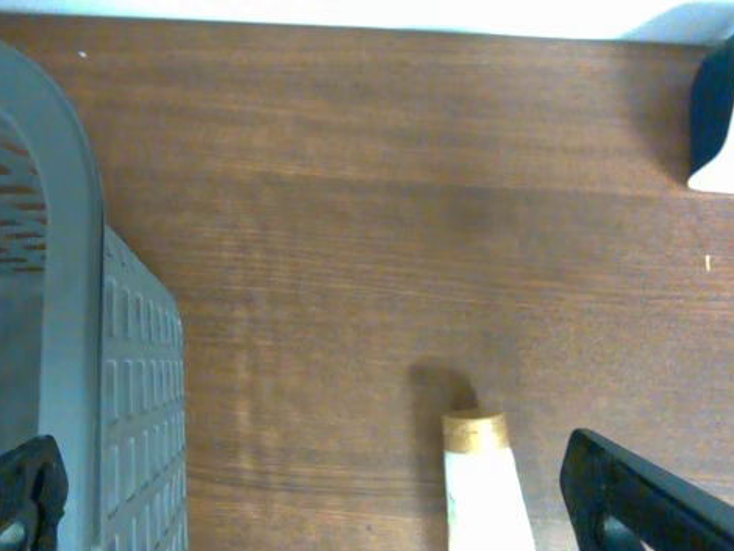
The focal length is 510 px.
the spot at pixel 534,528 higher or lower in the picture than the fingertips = Lower
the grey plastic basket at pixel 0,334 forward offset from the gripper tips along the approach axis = 11.6 in
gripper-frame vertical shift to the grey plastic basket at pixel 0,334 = 6.2 in down
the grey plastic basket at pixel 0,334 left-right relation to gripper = Left
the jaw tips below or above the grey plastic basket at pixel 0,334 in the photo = Below
